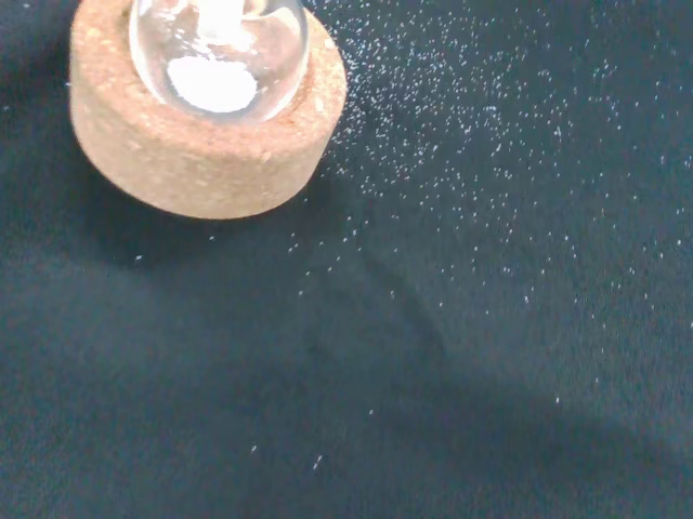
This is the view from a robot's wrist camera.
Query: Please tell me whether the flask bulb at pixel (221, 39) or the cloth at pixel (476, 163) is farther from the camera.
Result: My answer is the cloth.
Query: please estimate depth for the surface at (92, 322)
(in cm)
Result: Roughly 16.6 cm.
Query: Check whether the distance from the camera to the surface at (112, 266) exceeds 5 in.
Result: yes
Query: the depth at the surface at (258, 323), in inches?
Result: About 7.2 in from the camera.
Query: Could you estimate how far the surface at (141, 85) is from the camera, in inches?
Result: It's roughly 6.8 in from the lens.
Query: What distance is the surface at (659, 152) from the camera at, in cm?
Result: 29.3 cm.
